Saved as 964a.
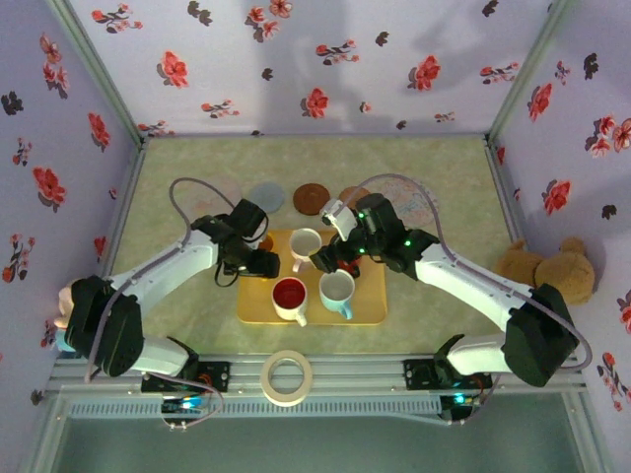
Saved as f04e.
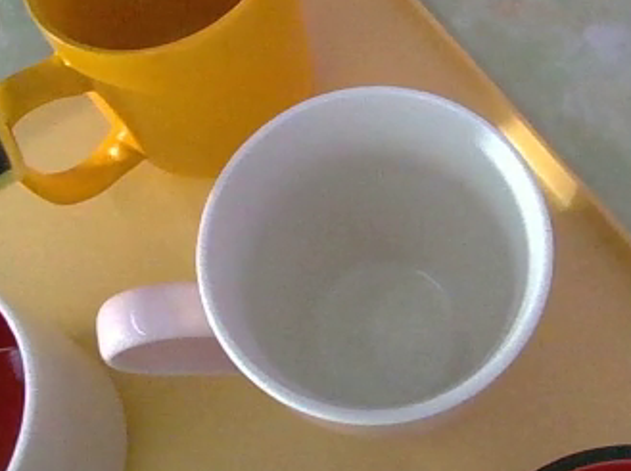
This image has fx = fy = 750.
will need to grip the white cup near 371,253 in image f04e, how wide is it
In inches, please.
3.2
